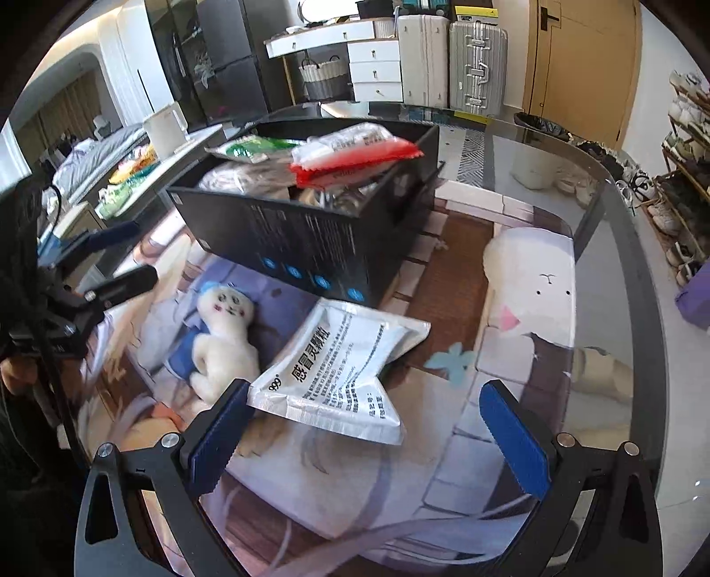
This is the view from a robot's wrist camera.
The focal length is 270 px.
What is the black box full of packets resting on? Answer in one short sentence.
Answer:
The black box is resting on a table with a printed cover.
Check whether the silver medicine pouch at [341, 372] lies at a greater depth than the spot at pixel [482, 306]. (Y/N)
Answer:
N
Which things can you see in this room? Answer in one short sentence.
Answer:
I can see a table, a black box of packets, a silver pouch, a small white figure, suitcases, a white desk, a door, shoes on a rack and a gripper.
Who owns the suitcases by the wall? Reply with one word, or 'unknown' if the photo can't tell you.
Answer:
Unknown
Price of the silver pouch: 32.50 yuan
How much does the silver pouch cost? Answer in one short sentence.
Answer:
The silver pouch costs 32.50 yuan.
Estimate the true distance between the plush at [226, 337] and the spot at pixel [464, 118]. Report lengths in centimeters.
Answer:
About 49.6 cm
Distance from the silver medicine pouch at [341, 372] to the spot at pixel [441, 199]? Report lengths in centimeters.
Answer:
About 17.5 cm
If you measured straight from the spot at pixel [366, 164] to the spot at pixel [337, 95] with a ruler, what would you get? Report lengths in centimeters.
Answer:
About 209.4 cm
